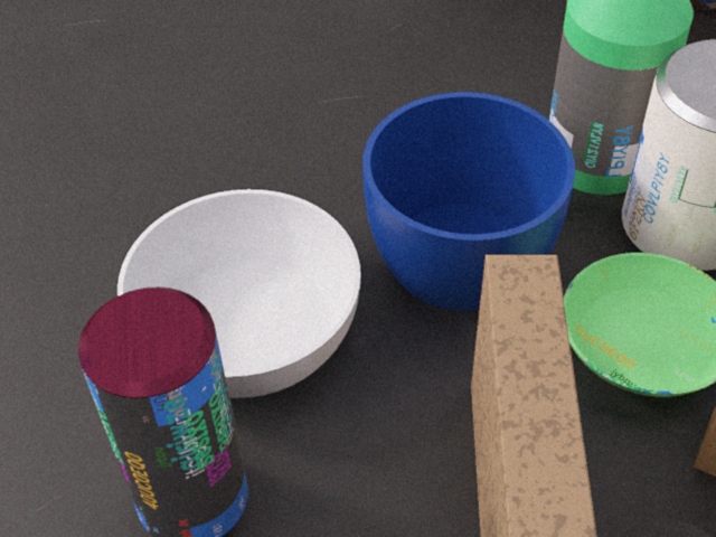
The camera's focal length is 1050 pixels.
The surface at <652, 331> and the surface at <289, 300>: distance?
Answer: Approximately 0.197 meters
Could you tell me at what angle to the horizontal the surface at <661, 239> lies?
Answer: Approximately 90°
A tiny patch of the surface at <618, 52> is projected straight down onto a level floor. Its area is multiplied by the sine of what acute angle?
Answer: Approximately 0°
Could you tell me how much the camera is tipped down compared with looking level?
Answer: Approximately 50°
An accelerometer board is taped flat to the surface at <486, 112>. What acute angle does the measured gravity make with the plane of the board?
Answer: Approximately 1°
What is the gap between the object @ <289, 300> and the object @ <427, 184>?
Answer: Approximately 0.014 meters
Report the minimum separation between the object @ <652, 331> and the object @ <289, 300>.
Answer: Approximately 0.107 meters
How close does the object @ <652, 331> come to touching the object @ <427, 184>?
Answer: Approximately 0.018 meters
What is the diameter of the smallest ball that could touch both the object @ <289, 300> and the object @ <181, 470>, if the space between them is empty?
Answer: Approximately 0.017 meters
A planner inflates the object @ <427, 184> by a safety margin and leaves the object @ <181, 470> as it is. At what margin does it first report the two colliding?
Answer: Approximately 0.126 meters
